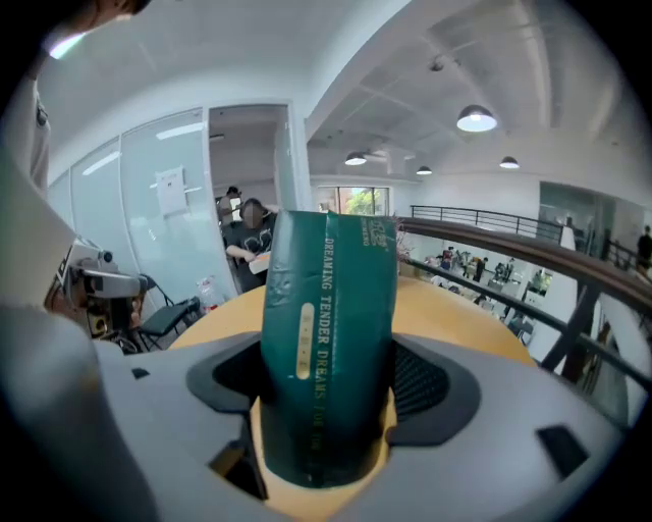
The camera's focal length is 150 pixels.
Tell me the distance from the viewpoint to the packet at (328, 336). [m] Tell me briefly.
From the lens, the packet at (328, 336) is about 0.07 m away.
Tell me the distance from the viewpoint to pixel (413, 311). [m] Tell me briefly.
From the lens, pixel (413, 311) is about 0.42 m away.
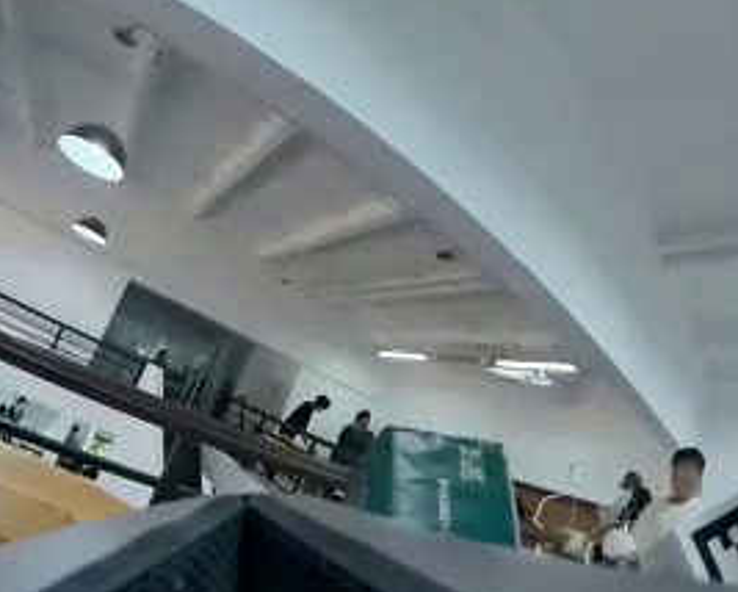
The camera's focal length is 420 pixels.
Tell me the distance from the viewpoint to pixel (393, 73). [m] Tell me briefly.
From the lens, pixel (393, 73) is about 1.48 m away.
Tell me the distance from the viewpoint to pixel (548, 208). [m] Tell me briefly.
From the lens, pixel (548, 208) is about 2.09 m away.
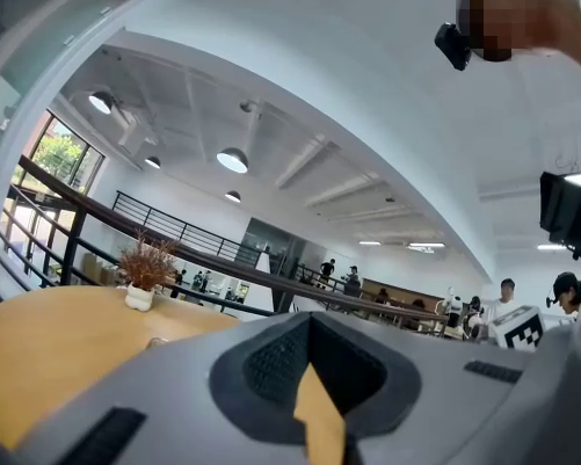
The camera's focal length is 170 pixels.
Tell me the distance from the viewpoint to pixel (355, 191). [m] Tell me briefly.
From the lens, pixel (355, 191) is about 4.26 m away.
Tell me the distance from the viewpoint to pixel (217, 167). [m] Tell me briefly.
From the lens, pixel (217, 167) is about 5.21 m away.
